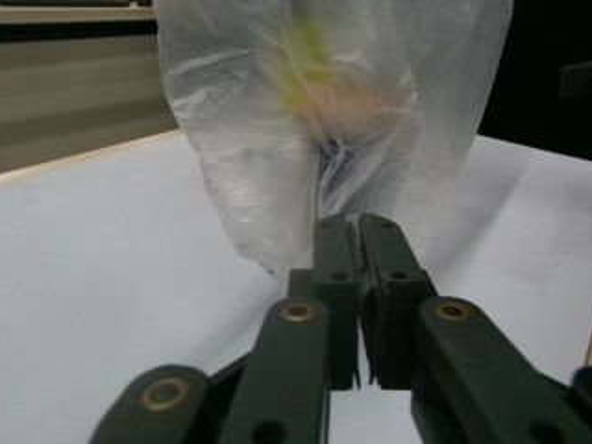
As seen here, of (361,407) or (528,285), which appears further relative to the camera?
(528,285)

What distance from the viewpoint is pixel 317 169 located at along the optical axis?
161 mm

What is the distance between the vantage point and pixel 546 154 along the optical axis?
51.9 centimetres

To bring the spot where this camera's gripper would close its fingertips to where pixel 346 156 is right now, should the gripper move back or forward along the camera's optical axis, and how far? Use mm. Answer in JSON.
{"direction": "forward", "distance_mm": 48}

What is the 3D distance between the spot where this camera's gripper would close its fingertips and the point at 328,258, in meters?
0.023

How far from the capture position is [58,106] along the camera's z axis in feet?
4.420

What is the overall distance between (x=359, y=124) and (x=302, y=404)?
0.125 meters

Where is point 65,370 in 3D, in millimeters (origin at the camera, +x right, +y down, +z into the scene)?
(-130, 84, 232)

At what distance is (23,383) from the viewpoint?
0.738ft

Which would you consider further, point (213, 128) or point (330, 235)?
point (213, 128)

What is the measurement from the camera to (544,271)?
312mm

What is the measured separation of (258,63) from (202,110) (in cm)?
3.0

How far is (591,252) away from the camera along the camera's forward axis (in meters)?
0.334

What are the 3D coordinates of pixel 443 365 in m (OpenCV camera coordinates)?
(0.022, 0.021, 0.059)

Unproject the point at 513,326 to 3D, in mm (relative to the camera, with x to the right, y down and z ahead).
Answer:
(146, 70, 261)

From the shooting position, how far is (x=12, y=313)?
0.268 meters

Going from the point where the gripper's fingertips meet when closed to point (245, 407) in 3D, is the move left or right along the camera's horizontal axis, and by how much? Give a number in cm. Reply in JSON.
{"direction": "left", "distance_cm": 2.1}

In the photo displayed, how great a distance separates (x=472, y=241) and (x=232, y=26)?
281mm

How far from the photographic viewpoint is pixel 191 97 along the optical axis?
0.544 feet

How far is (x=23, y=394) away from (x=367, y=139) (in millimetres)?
222

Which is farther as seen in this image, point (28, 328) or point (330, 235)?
point (28, 328)

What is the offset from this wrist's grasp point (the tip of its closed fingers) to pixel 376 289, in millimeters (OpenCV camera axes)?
(2, 6, -31)

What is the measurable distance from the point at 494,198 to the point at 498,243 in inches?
3.33

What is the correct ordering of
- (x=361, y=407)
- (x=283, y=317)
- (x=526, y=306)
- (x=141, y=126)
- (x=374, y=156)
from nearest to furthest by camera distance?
(x=283, y=317) < (x=374, y=156) < (x=361, y=407) < (x=526, y=306) < (x=141, y=126)

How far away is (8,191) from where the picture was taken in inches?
15.99

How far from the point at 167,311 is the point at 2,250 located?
15.9cm

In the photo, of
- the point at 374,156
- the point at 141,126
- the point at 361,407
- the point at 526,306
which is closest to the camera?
the point at 374,156
